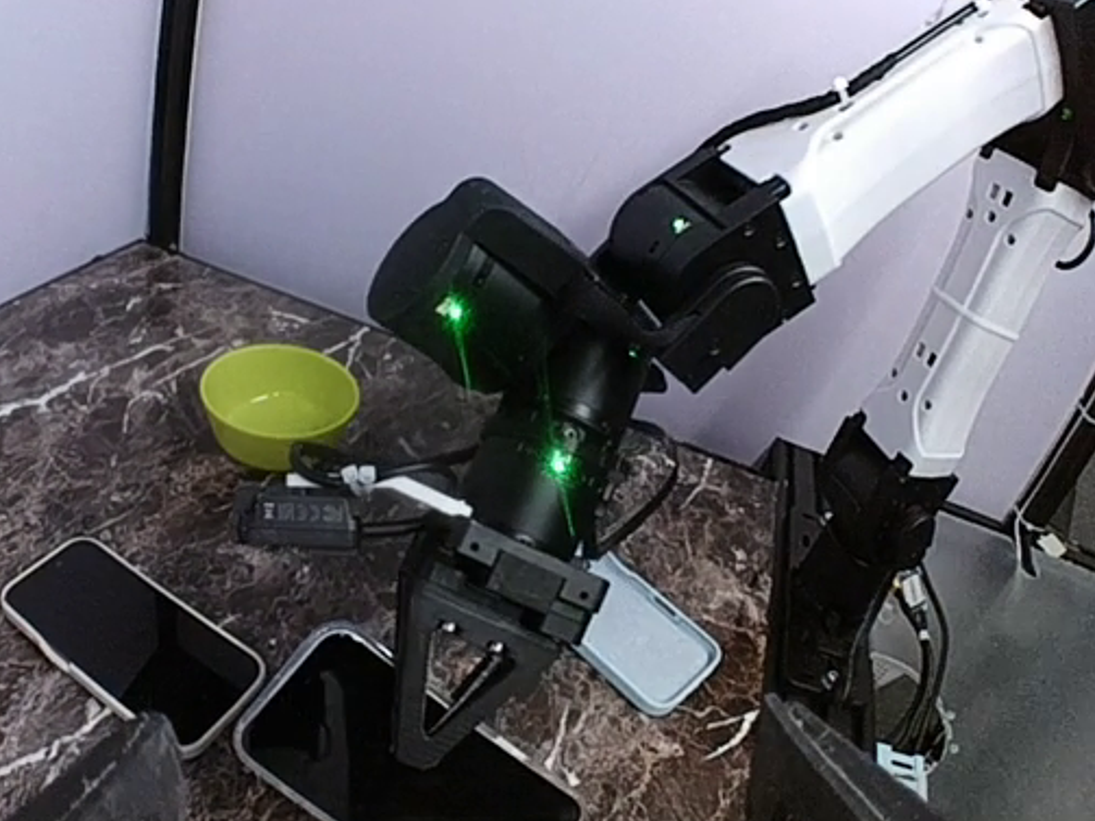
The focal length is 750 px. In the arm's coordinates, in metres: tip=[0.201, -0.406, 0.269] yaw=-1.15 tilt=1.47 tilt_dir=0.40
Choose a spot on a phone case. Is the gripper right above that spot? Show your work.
Phone case: pixel (649, 650)
Spot straight below the gripper: below the picture
Error right in the picture ~ 0.169 m
Error up in the picture ~ 0.234 m
Picture right, in the arm's axes = (cos(yaw), sin(yaw)) = (cos(-1.15), sin(-1.15)) = (0.408, -0.913)
Picture up, in the arm's axes = (-sin(yaw), cos(yaw)) = (0.913, 0.408)
Move = error right * picture right + error up * picture up = 0.169 * (0.408, -0.913) + 0.234 * (0.913, 0.408) = (0.283, -0.059) m
Goal = tip + move = (0.201, -0.406) + (0.283, -0.059) = (0.484, -0.465) m
Length of the move = sqrt(0.283**2 + (-0.059)**2) = 0.289 m
Lined up (within 0.02 m)? 0.289 >= 0.02, so no
